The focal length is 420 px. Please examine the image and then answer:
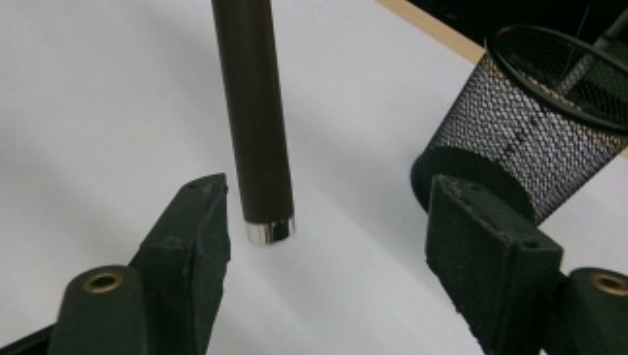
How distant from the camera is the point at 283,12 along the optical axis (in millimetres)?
386

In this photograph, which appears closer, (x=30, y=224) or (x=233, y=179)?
(x=30, y=224)

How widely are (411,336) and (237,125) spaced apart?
13.5cm

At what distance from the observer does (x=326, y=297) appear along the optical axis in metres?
0.203

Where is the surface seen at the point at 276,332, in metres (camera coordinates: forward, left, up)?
(0.184, 0.017, -0.068)

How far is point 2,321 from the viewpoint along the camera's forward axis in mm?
156

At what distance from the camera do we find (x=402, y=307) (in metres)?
0.211

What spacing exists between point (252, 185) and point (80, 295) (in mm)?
80

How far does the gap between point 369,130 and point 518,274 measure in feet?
0.766

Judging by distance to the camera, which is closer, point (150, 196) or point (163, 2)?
point (150, 196)

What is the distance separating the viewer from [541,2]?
62.00 inches

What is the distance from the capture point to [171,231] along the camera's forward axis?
0.071m

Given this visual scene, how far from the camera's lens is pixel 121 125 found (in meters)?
0.240

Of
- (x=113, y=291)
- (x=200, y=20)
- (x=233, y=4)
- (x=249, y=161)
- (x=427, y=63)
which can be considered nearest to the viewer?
(x=113, y=291)

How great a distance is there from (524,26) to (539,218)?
0.104 m

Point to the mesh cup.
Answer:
(551,130)

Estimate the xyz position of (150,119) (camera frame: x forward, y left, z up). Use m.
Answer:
(0.250, 0.099, 0.035)

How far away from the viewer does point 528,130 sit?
197 millimetres
